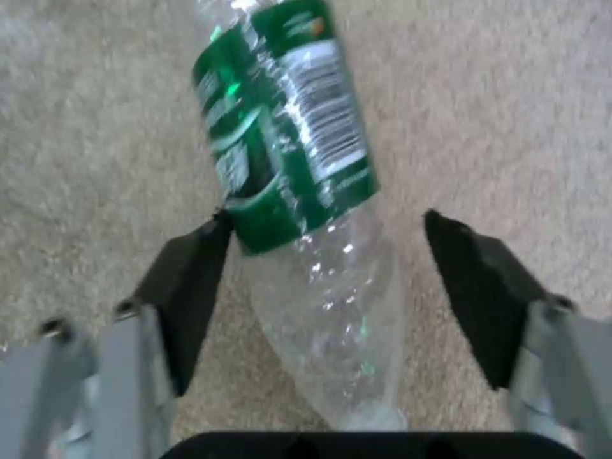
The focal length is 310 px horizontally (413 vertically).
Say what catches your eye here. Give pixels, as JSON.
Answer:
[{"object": "green label", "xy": [299, 159]}]

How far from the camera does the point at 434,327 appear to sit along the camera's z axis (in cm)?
16.5

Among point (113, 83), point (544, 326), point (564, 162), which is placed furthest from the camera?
point (564, 162)

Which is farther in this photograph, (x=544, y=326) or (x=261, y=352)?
(x=261, y=352)

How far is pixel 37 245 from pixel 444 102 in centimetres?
20.6

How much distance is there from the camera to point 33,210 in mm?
140

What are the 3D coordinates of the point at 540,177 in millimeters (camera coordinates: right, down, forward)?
(130, -23, 173)

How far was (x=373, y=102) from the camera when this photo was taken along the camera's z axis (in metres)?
0.161

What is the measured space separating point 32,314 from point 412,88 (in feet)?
0.659

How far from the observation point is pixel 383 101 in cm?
16.2

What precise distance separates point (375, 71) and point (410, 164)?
4.0 centimetres

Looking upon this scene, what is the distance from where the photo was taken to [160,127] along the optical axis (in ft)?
0.483

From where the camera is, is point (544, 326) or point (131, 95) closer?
point (544, 326)

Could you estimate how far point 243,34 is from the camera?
0.097m

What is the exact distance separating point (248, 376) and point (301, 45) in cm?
11.5

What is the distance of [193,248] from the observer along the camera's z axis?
95 mm

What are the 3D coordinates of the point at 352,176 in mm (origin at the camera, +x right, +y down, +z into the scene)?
(16, -14, 107)

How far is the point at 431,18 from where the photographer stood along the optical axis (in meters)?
0.165
